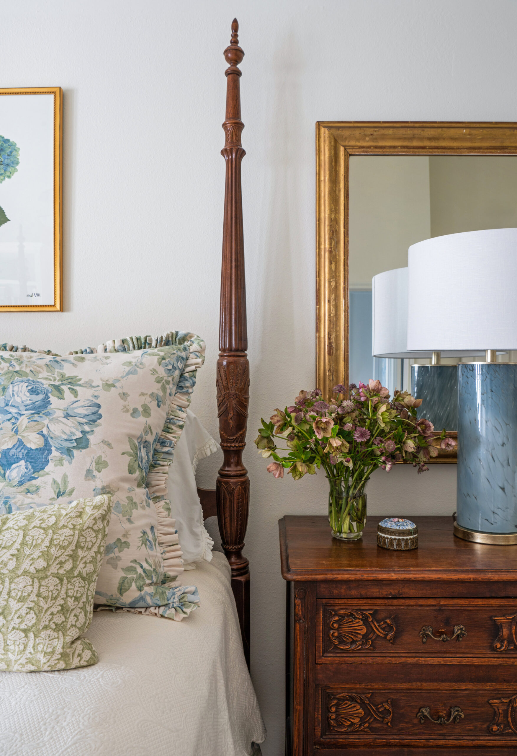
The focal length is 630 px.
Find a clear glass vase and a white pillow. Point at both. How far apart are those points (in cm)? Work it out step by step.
Clear glass vase: pixel (346, 509), depth ≈ 126.3 cm
White pillow: pixel (188, 491), depth ≈ 133.0 cm
Gap across the image ≈ 32.3 cm
Depth gap = 133.0 − 126.3 = 6.7 cm
Total distance = √(gap across the image² + depth gap²) = √(32.3² + 6.7²) = 33.0 cm
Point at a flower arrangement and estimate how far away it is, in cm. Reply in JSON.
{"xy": [348, 442], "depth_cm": 123.7}
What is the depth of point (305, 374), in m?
1.526
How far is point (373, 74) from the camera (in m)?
1.509
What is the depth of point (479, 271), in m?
1.151
